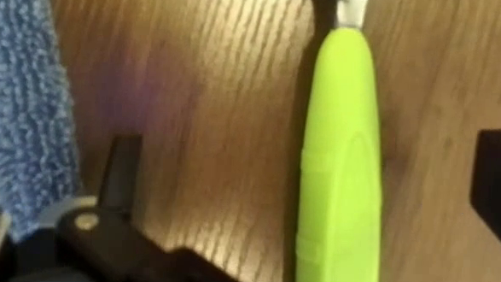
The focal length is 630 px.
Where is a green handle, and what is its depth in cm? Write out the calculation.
Location: (338, 237)
Opposite edges: (301, 161), (380, 164)
Apparent size = √((380 - 301)² + (164 - 161)²) = 79 px
Real size ≈ 2.3 cm
Distance = focal length · real size / apparent size = 630 · 2.3 / 79 = 18.3 cm
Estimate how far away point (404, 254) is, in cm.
19.7
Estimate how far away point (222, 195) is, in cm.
18.9
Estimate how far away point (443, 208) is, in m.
0.20
